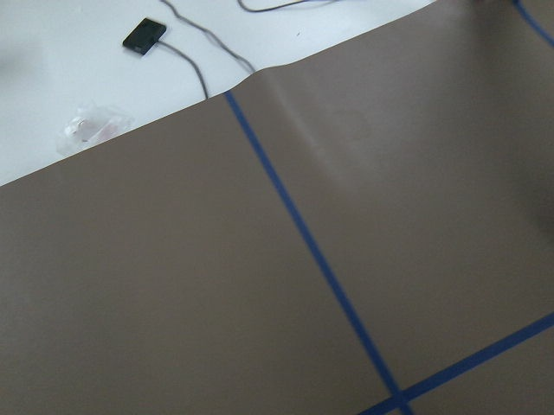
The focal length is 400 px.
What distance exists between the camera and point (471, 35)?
0.518 meters

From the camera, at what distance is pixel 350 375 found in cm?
37.5

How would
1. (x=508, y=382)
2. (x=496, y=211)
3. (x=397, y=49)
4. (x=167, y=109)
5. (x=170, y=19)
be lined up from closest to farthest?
(x=508, y=382) < (x=496, y=211) < (x=397, y=49) < (x=167, y=109) < (x=170, y=19)

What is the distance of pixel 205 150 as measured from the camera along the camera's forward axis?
0.486 meters

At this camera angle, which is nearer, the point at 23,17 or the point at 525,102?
the point at 525,102

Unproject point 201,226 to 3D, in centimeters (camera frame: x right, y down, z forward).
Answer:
(-8.5, 1.9, 44.8)

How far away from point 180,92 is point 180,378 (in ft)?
1.461

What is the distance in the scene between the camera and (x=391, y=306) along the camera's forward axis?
1.298 ft

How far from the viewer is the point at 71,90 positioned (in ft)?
2.221

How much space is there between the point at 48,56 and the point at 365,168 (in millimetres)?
610

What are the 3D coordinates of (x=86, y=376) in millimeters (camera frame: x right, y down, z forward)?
(-189, 166, 397)

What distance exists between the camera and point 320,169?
462mm

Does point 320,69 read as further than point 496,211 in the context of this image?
Yes

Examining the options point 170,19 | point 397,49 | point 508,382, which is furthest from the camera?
point 170,19

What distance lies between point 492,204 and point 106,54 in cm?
65.1

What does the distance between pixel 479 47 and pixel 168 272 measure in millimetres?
471

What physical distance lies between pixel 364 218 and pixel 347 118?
0.431ft

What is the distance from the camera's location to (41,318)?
424 millimetres

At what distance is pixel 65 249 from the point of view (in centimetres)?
45.2

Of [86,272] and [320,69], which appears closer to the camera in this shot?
[86,272]

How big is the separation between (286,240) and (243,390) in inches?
6.02

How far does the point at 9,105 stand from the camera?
0.675 m

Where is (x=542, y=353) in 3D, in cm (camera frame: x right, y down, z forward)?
(24.4, 13.3, 36.7)
